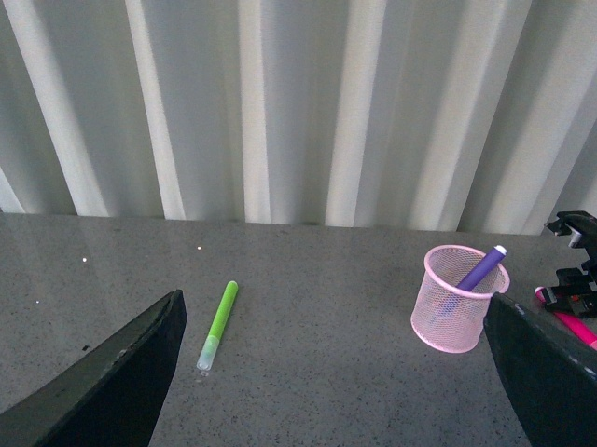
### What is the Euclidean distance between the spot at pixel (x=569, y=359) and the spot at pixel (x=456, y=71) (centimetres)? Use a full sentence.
The spot at pixel (x=456, y=71) lies at a distance from the spot at pixel (x=569, y=359) of about 55.8 centimetres.

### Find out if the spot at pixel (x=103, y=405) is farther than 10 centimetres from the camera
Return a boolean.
false

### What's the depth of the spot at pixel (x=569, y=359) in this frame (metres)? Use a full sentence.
The spot at pixel (x=569, y=359) lies at roughly 0.072 metres from the camera.

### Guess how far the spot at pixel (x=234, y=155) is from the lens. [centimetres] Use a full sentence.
The distance between the lens and the spot at pixel (x=234, y=155) is 64.5 centimetres.

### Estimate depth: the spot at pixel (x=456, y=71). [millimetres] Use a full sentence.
Seen from the camera, the spot at pixel (x=456, y=71) lies at a depth of 536 millimetres.

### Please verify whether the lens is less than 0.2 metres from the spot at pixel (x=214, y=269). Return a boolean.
false

